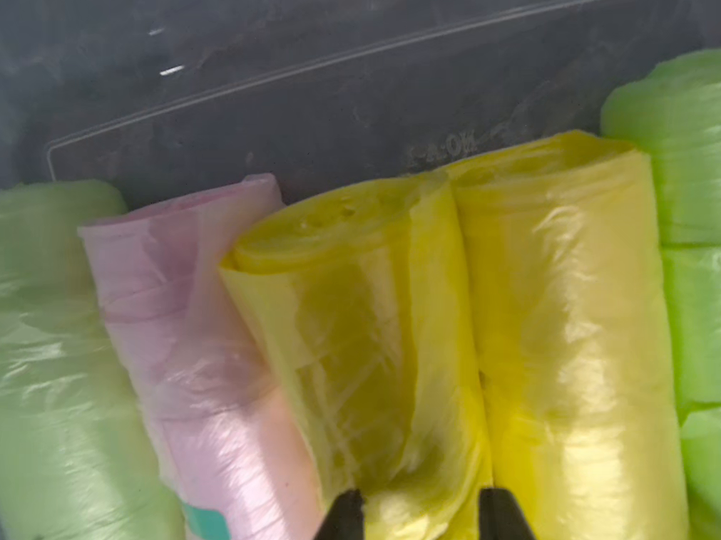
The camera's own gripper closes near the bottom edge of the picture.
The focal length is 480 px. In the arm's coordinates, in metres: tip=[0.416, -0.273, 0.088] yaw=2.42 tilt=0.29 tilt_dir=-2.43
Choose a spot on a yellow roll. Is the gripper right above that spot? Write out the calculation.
Yellow roll: at (366, 341)
Going straight down, the gripper lands at: (413, 500)
Error right in the picture ≈ -0.010 m
Error up in the picture ≈ 0.033 m
Picture right, in the arm's axes = (cos(yaw), sin(yaw)) = (cos(2.42), sin(2.42)) = (-0.751, 0.661)
Picture up, in the arm's axes = (-sin(yaw), cos(yaw)) = (-0.661, -0.751)
Move = error right * picture right + error up * picture up = -0.010 * (-0.751, 0.661) + 0.033 * (-0.661, -0.751) = (-0.014, -0.031) m
Goal = tip + move = (0.416, -0.273) + (-0.014, -0.031) = (0.402, -0.304) m
Distance to move = sqrt((-0.014)^2 + (-0.031)^2) = 0.034 m
Lined up (within 0.02 m)? 0.034 >= 0.02, so no
